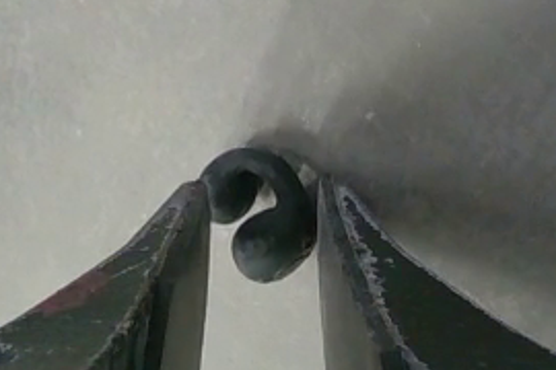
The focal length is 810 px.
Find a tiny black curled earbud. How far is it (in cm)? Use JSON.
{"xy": [262, 217], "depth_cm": 15.5}
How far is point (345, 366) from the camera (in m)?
0.100
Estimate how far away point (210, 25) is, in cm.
15.9
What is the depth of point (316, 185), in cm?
15.4
